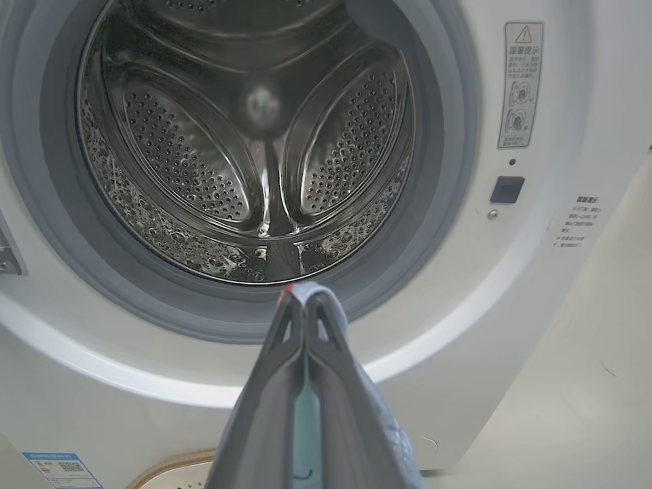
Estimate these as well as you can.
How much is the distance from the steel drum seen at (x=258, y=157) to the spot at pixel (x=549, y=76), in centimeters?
42.6
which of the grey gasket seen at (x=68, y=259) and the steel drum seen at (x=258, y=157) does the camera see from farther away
steel drum
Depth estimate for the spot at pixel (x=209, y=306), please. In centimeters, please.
29.6
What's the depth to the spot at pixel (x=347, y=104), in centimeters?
54.0
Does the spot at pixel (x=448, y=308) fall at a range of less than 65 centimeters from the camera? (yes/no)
Yes
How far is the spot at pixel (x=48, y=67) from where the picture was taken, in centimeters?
18.3
